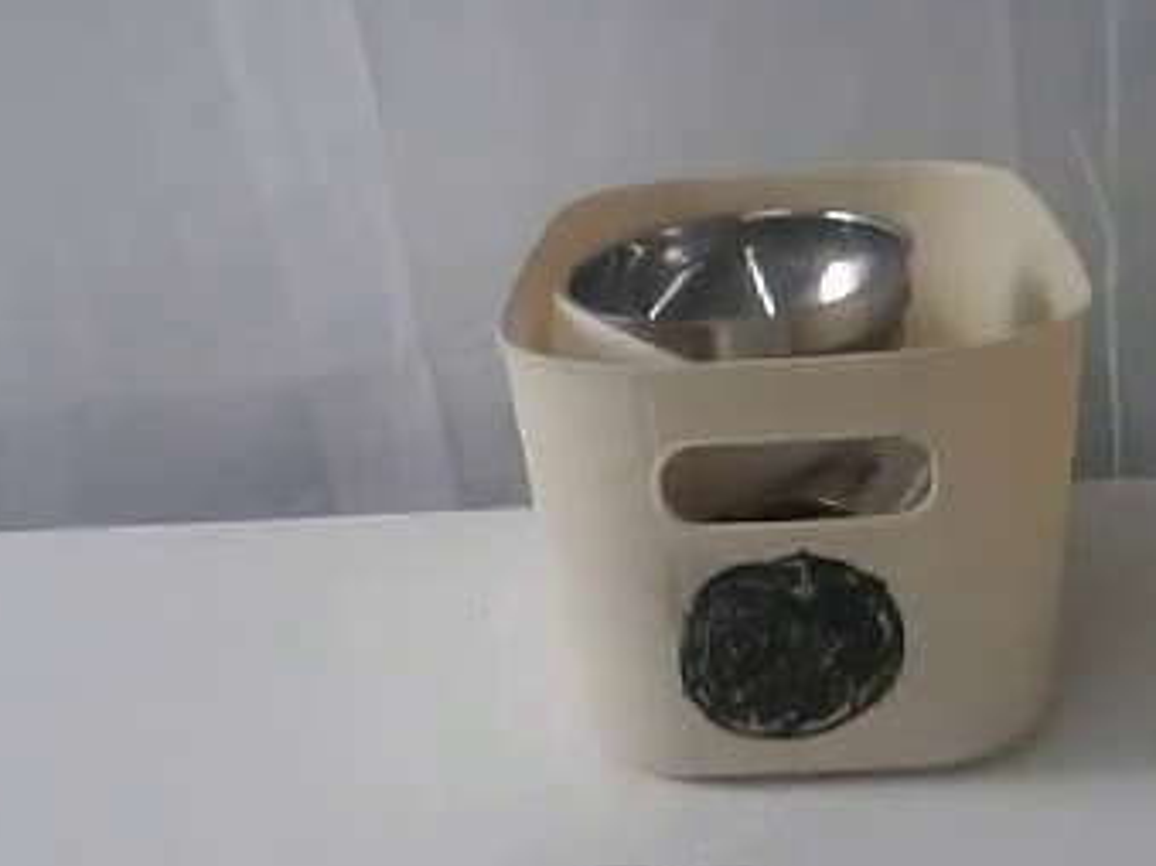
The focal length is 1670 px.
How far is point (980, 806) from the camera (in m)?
0.505
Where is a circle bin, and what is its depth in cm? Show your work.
Pixel: (826, 646)
Edges: (534, 485), (1068, 457)
Size in pixels = sqrt((1068 - 534)^2 + (485 - 457)^2) = 535 px
Actual size ≈ 15.5 cm
Distance = focal length * actual size / size in pixels = 1670 * 15.5 / 535 = 48.4 cm
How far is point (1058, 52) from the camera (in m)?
0.707
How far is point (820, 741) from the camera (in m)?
0.510
